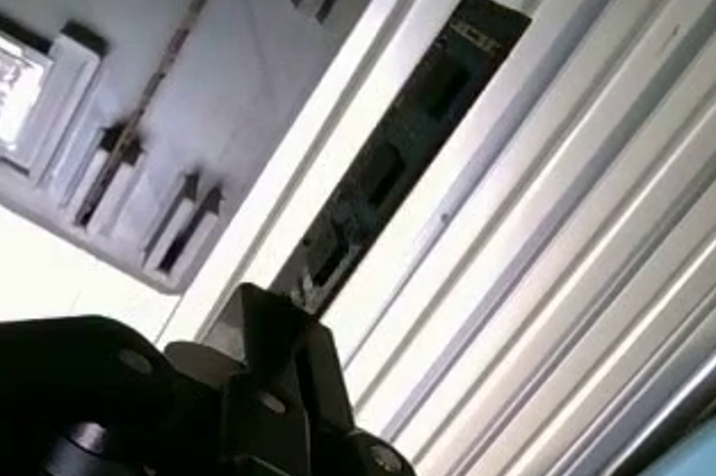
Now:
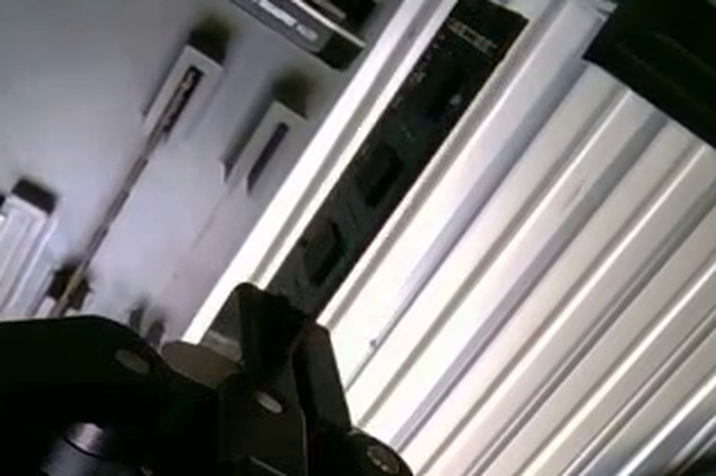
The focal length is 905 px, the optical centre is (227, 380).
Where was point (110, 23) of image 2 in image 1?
out of view
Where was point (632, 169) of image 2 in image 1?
out of view
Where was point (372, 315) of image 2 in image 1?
[442, 188]
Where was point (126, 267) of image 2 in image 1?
[181, 124]
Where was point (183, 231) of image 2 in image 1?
[245, 80]
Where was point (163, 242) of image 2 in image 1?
[223, 93]
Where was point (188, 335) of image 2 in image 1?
[247, 202]
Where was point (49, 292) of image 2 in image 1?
[99, 147]
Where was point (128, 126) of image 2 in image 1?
out of view
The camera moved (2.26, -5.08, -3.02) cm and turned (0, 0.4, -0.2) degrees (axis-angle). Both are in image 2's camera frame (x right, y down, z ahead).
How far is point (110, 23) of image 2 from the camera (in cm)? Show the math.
Match in image 1: out of view, so can't triangulate
Depth ≈ 32.3 cm
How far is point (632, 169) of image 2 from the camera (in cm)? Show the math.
Match in image 1: out of view, so can't triangulate
Depth ≈ 35.1 cm
